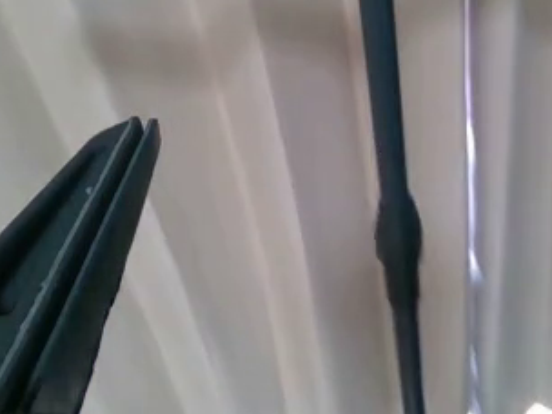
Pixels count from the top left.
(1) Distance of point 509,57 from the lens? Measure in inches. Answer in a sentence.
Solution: In camera coordinates, point 509,57 has a depth of 21.3 in.
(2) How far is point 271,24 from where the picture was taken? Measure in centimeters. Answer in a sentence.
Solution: From where the picture was taken, point 271,24 is about 54.6 cm away.
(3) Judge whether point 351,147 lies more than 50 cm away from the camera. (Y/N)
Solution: Y
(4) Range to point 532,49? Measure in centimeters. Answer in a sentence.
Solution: Looking through the camera, point 532,49 is about 53.4 cm away.
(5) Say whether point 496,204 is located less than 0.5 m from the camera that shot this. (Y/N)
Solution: N
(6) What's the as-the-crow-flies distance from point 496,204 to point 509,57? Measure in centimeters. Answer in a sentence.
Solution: The distance from point 496,204 to point 509,57 is 18.3 cm.
